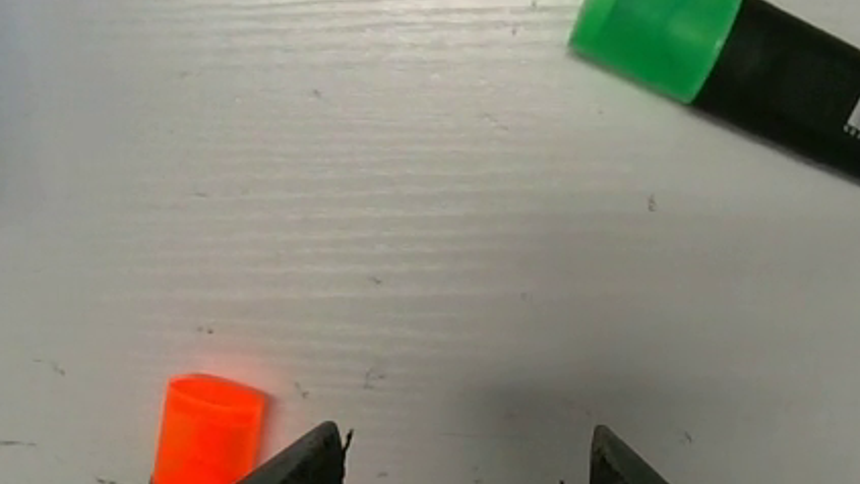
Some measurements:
> how much left or right till im lined up with the green marker @ [669, 27]
[centimetres] Count left as positive.
-4.4
> What's the forward offset of the green marker @ [669, 27] from the fingertips along the tool axis (centimetres)?
8.7
